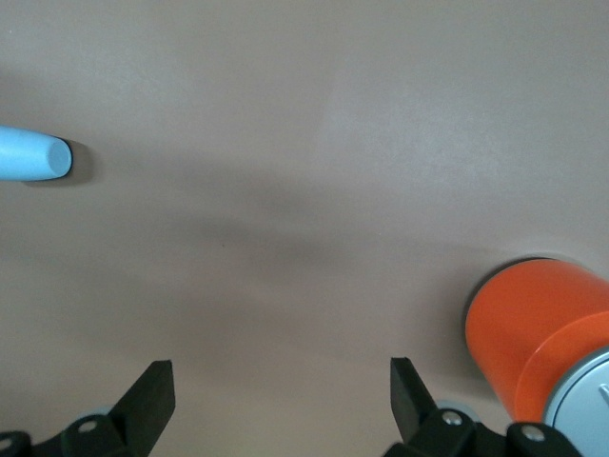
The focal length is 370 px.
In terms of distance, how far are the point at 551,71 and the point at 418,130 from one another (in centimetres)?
16.2

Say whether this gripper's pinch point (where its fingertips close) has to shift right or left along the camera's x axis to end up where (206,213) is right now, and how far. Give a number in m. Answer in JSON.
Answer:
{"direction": "left", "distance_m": 0.131}

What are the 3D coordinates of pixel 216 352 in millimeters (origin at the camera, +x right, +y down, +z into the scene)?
(-139, 188, 564)

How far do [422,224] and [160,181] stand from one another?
36.9cm

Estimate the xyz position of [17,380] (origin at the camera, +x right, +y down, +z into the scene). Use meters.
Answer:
(-0.502, 0.261, 0.634)

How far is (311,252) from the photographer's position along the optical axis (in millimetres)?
511

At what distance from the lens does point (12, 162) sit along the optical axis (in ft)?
1.582

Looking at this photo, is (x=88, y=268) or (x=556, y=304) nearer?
(x=556, y=304)

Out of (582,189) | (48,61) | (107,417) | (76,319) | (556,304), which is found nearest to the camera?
(107,417)

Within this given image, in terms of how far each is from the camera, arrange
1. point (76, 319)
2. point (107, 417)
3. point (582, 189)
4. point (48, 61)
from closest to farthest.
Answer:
point (107, 417) → point (582, 189) → point (48, 61) → point (76, 319)

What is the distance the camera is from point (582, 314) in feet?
1.045

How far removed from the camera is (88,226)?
556 mm

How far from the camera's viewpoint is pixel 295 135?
48.4 centimetres

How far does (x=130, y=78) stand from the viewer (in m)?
0.503

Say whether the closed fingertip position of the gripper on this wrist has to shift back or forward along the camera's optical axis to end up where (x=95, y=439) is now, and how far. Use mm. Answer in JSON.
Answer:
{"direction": "back", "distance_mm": 66}

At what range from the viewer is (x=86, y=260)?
22.38 inches

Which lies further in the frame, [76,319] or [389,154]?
[76,319]

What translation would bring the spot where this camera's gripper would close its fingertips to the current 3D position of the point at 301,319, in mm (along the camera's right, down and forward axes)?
(3, 69, 368)

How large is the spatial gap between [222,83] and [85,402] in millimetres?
572

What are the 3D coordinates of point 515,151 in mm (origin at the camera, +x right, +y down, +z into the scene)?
(255, -96, 448)

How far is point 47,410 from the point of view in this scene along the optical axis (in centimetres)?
63.7

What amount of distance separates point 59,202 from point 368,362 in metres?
0.522

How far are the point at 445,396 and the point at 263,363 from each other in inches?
10.58

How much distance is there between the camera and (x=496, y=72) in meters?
0.434

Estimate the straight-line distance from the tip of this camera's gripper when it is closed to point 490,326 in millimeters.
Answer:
333

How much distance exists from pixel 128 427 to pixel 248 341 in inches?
17.75
